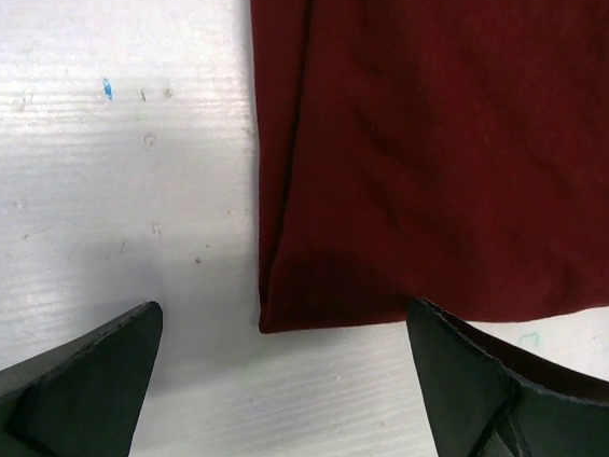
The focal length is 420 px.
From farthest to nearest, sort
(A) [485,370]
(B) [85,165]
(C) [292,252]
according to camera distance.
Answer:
(C) [292,252] > (B) [85,165] > (A) [485,370]

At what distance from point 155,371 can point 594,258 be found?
0.206 m

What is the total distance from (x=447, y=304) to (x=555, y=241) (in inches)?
2.42

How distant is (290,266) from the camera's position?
6.23 inches

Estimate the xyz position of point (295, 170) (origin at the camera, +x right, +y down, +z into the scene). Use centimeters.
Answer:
(-0.3, -2.1, 15.2)

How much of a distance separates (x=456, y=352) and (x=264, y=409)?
0.318 ft

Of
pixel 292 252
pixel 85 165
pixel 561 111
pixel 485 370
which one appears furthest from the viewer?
pixel 561 111

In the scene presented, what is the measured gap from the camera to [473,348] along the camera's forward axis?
0.317 feet

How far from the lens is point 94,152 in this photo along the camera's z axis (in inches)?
5.37

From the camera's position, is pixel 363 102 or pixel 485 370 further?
pixel 363 102

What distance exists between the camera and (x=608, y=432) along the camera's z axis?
5.2 centimetres

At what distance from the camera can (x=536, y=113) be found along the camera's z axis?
0.176 metres

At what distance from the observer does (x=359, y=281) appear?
168 millimetres

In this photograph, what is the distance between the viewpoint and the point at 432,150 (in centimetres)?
16.6

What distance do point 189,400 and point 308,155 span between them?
0.104 metres

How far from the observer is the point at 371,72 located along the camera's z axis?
154 mm

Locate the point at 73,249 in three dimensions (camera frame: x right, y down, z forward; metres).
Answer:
(-0.077, 0.007, 0.140)

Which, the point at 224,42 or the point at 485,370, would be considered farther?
the point at 224,42

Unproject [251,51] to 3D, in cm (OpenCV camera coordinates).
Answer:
(-1.8, -6.1, 14.5)

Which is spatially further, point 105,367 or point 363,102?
point 363,102

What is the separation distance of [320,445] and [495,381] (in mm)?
122

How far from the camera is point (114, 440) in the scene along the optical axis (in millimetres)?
109

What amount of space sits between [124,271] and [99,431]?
0.190ft
